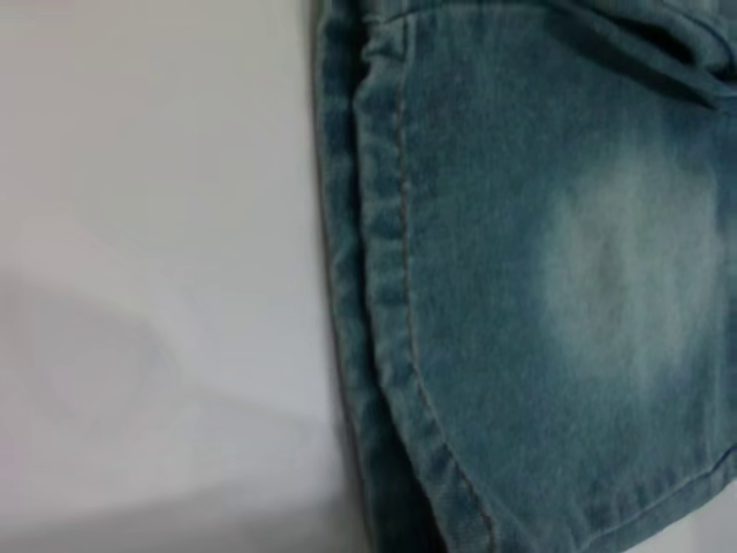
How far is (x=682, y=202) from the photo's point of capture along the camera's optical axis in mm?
315

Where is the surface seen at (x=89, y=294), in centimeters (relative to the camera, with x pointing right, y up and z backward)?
(-5.1, -0.3, -13.3)

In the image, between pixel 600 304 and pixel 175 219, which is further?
pixel 600 304

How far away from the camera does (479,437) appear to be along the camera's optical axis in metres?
0.208

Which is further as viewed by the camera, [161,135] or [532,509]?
[532,509]

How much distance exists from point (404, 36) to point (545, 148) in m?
0.080

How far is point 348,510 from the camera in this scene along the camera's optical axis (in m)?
0.179

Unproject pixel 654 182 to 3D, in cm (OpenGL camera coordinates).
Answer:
(12.3, 4.1, -29.6)

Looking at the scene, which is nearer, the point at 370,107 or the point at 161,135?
the point at 161,135

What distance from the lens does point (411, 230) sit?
187 mm

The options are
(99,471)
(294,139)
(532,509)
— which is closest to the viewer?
(99,471)

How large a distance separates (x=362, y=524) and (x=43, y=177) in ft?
0.373

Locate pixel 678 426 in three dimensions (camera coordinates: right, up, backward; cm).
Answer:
(13.8, -6.4, -30.8)

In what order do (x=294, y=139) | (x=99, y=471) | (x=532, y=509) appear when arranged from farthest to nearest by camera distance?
(x=532, y=509)
(x=294, y=139)
(x=99, y=471)

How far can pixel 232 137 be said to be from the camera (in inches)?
6.07

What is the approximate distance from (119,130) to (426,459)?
0.114m

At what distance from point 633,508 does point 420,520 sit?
0.122 metres

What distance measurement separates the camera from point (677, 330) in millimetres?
311

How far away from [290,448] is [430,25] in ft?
0.380

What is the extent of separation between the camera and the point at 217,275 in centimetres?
15.2

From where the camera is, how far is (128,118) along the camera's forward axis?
138 mm

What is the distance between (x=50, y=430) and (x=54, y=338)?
17 mm

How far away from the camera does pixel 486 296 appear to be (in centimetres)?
21.3
